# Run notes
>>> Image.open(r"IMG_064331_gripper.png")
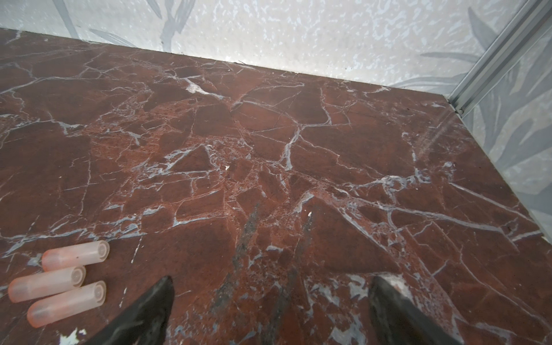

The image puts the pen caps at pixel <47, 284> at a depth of 0.136 m.
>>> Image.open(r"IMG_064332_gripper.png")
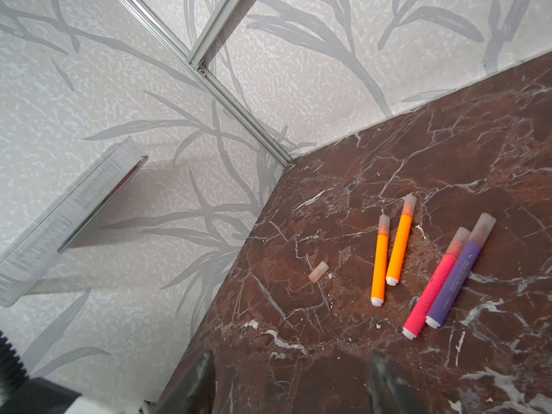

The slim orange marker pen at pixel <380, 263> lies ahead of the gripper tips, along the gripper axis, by 0.244 m.
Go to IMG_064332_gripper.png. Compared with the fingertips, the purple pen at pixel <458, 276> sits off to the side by 0.186 m right.
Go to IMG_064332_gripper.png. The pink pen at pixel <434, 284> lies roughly 0.273 m from the fingertips.
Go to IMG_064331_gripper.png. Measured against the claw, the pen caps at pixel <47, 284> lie left.
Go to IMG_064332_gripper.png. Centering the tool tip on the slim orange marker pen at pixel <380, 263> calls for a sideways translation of 0.132 m right.
